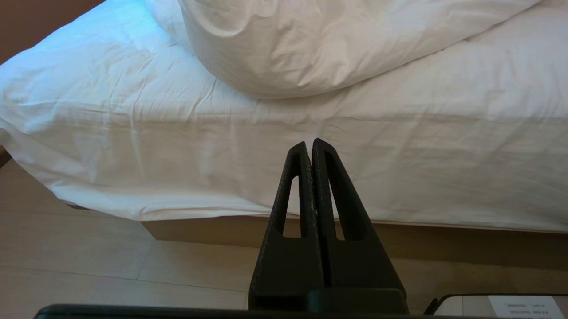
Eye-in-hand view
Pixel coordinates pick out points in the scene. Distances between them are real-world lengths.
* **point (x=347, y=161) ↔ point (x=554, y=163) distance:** 27.7 cm.
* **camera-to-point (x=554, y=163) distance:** 39.5 cm.
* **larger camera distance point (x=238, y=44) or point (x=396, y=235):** Point (x=396, y=235).
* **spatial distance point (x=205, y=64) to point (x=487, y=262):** 82.3 cm.
